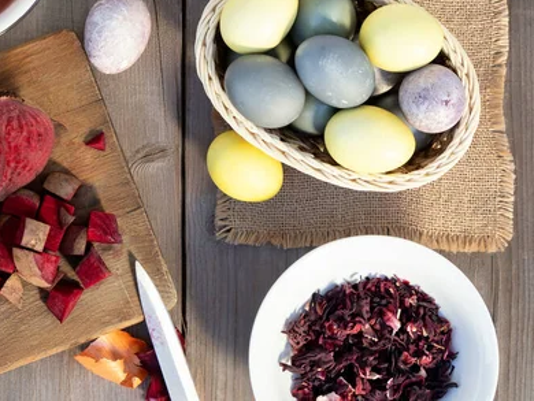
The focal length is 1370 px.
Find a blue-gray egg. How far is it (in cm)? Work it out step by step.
Position in the image: (264, 91)
Endpoints: (230, 65), (297, 115)
Apparent span = sqrt((297 - 230)^2 + (115 - 65)^2) = 84 px
Actual span: about 5.3 cm
Distance = focal length * actual span / apparent span = 1370 * 5.3 / 84 = 86.4 cm
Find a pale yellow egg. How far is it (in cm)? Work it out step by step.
Position in the image: (369, 140)
Endpoints: (325, 133), (414, 147)
Apparent span = sqrt((414 - 325)^2 + (147 - 133)^2) = 90 px
Actual span: about 5.6 cm
Distance = focal length * actual span / apparent span = 1370 * 5.6 / 90 = 85.2 cm
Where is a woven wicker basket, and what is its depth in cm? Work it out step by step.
Position in the image: (315, 147)
Endpoints: (208, 4), (455, 163)
Apparent span = sqrt((455 - 208)^2 + (163 - 4)^2) = 294 px
Actual span: about 18.9 cm
Distance = focal length * actual span / apparent span = 1370 * 18.9 / 294 = 88.1 cm
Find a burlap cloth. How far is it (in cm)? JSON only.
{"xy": [431, 204], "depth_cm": 95.2}
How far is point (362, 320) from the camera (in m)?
0.916
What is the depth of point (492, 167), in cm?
95.4
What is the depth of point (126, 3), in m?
0.925
